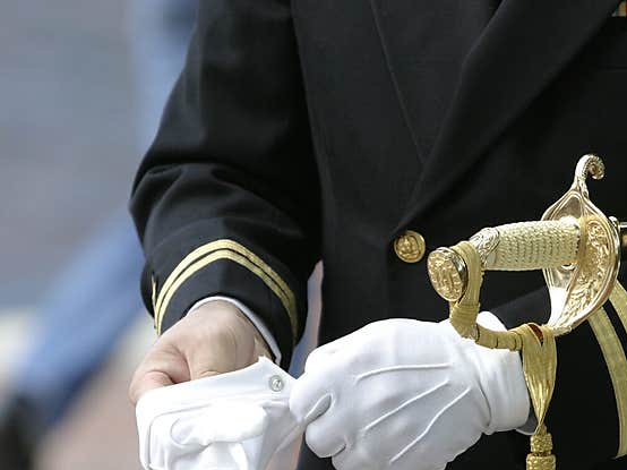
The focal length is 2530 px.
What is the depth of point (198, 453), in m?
1.577
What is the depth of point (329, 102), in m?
1.763
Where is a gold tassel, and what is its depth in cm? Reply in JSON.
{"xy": [541, 442], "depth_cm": 160.6}
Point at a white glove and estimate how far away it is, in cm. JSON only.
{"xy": [406, 398], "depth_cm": 159.1}
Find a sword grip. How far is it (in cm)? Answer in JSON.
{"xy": [531, 245], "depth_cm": 155.1}
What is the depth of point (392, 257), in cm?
173.6
